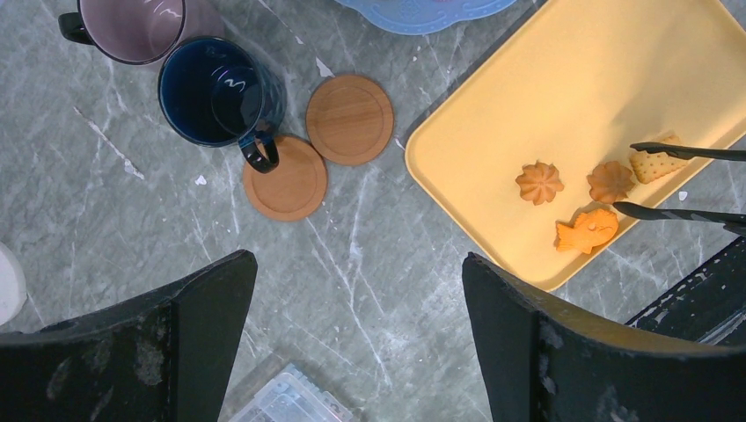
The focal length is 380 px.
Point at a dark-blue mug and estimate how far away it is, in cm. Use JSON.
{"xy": [221, 92], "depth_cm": 38.7}
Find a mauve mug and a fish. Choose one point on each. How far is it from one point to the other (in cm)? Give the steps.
Mauve mug: pixel (135, 28), depth ≈ 35.6 cm
Fish: pixel (594, 229), depth ≈ 37.8 cm
Gap in the image plane ≈ 48.6 cm
Depth gap = 37.8 − 35.6 = 2.2 cm
Distance = √(gap in the image plane² + depth gap²) = √(48.6² + 2.2²) = 48.6 cm
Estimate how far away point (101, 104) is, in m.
0.404
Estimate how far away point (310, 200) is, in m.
0.402
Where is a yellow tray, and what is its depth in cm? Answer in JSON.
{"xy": [618, 72], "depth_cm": 36.5}
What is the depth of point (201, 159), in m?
0.408
